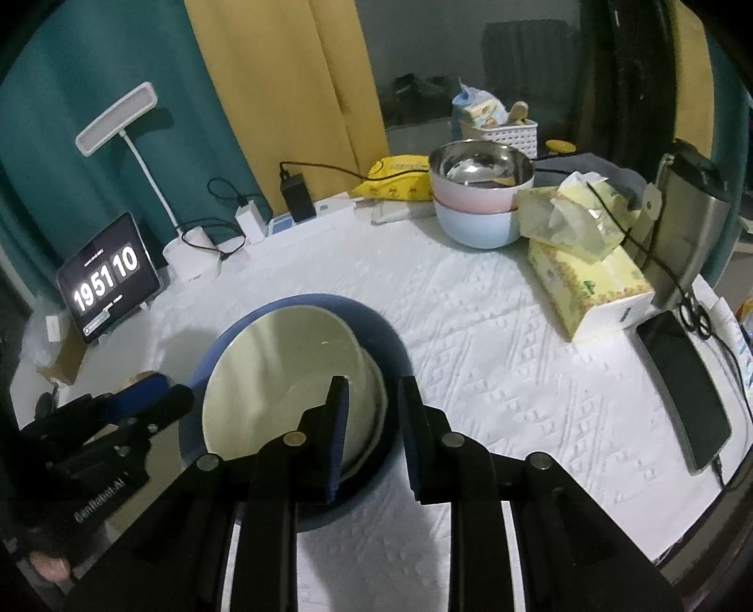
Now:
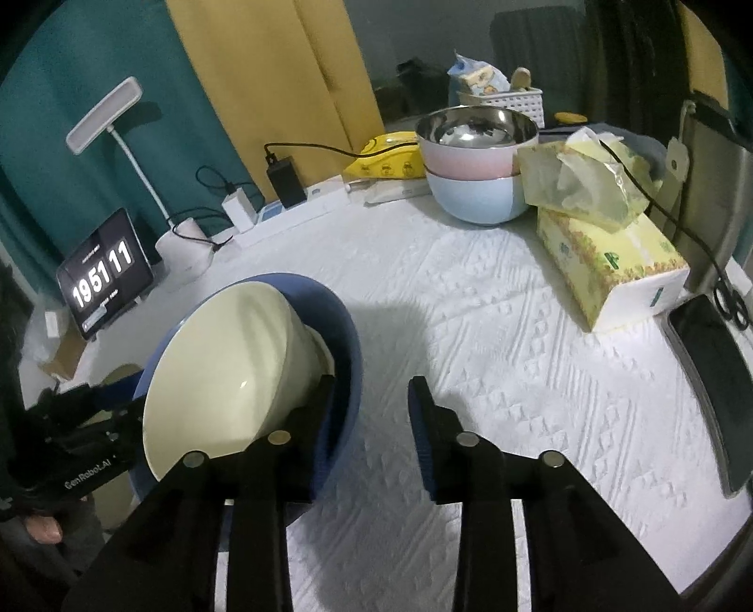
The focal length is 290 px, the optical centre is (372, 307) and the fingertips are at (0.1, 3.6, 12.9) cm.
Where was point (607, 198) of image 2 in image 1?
[588, 236]
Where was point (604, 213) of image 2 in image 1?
[585, 248]
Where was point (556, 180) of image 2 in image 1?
[548, 219]
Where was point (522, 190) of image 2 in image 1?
[518, 224]
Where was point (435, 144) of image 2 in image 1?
[445, 180]
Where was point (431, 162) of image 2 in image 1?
[440, 195]
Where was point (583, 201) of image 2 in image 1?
[569, 237]
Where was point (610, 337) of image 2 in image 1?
[587, 346]
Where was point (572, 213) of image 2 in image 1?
[559, 247]
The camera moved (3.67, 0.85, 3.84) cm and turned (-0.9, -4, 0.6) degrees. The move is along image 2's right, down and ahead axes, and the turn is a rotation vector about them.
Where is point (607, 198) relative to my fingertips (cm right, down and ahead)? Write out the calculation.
Match in image 1: (588, 236)
Lens distortion: too large to triangulate
Depth ≈ 13.4 cm
Right of the camera ≈ 15.5 cm
Down from the camera ≈ -7.2 cm
Offset = (right, down, depth) - fingertips = (15.5, -7.2, 13.4) - (0.1, 3.6, 12.9) = (15.4, -10.8, 0.5) cm
Between the fingers? no
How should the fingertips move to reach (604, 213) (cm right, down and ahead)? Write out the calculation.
Match in image 1: (585, 248)
Lens distortion: too large to triangulate
Depth ≈ 14.2 cm
Right of the camera ≈ 15.7 cm
Down from the camera ≈ -6.4 cm
Offset = (right, down, depth) - fingertips = (15.7, -6.4, 14.2) - (0.1, 3.6, 12.9) = (15.6, -10.0, 1.3) cm
Between the fingers? no
